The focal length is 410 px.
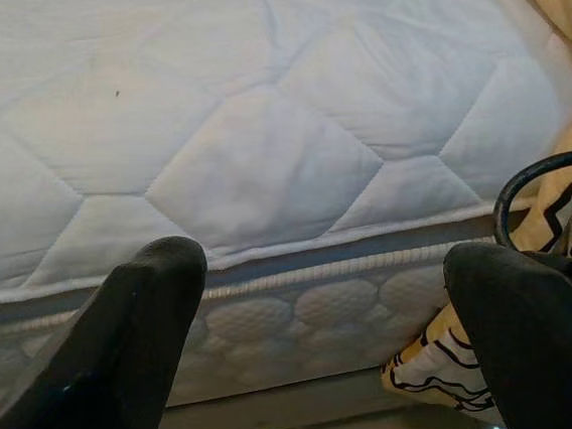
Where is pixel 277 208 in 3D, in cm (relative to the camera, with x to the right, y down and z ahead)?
(-0.5, -0.3, 26.5)

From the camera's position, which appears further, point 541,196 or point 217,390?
point 217,390

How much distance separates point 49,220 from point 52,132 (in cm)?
5.9

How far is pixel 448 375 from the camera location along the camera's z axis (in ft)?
1.196

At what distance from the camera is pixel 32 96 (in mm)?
286

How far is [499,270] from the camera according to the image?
8.0 cm

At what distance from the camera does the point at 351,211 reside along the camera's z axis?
0.273 metres

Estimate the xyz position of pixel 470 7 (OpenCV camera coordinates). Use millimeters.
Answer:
(141, -158, 311)

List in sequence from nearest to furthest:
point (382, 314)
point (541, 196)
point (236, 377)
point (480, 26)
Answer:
point (541, 196), point (480, 26), point (382, 314), point (236, 377)

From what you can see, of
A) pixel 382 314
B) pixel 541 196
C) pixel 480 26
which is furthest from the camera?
pixel 382 314

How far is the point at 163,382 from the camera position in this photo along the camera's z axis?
0.080 meters

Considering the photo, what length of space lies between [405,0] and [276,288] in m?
0.247

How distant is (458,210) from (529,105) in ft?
0.270

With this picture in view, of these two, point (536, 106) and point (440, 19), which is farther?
point (440, 19)

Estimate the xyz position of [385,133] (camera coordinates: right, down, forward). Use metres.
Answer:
(0.066, -0.053, 0.270)

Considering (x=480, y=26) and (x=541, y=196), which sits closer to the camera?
(x=541, y=196)

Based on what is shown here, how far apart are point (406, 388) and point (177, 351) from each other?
0.391 m

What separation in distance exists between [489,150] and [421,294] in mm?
124

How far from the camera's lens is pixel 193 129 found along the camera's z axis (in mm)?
269

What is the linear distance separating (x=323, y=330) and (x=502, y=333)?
0.284 metres

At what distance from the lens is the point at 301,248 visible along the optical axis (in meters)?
0.277

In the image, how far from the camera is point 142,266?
78mm

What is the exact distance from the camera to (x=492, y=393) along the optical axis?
0.082 m
